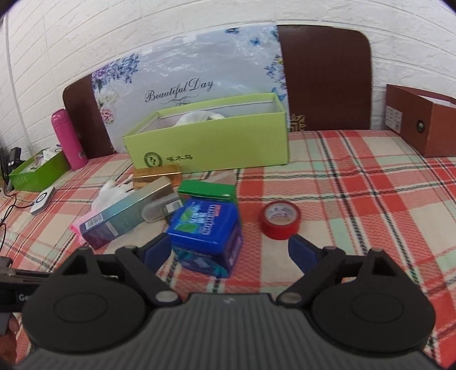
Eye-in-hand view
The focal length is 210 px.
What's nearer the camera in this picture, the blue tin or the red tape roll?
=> The blue tin
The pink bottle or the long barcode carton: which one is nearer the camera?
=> The long barcode carton
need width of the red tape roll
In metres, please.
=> 0.045 m
